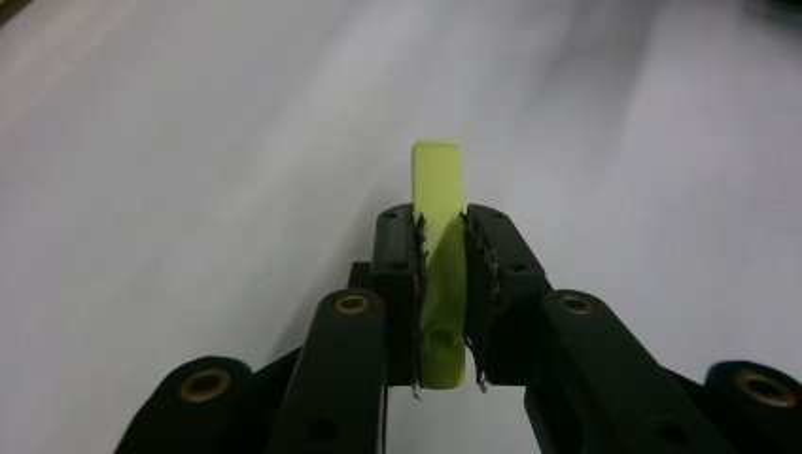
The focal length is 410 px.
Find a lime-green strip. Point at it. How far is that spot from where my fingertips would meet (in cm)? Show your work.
Where the fingertips would meet: pixel (436, 254), depth ≈ 11.4 cm
Lime-green strip: pixel (435, 154), depth ≈ 9.8 cm
Ahead = object depth − fingertip depth = 9.8 − 11.4 = -1.6 cm
Right of the fingertips ≈ -0.1 cm
Down from the fingertips ≈ -2.5 cm
Total distance = √(ahead² + right² + down²) = √((-1.6)² + (-0.1)² + (-2.5)²) = 3.0 cm
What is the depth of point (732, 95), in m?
0.19
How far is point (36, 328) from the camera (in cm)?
13.6
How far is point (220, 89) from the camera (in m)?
0.18
